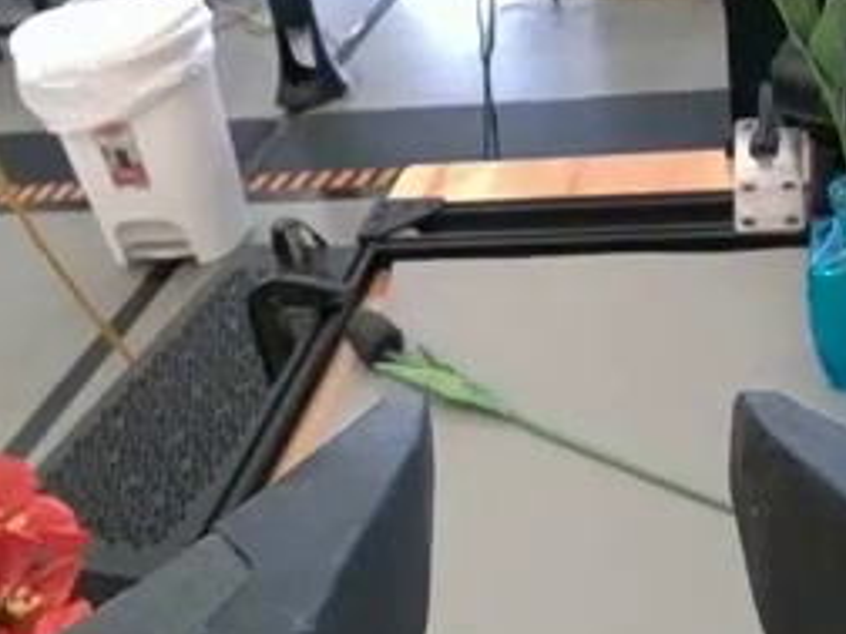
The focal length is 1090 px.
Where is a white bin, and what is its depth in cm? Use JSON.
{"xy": [115, 58], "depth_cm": 232.5}
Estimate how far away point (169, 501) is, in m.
1.092
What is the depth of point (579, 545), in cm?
58.5
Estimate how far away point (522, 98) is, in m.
3.169
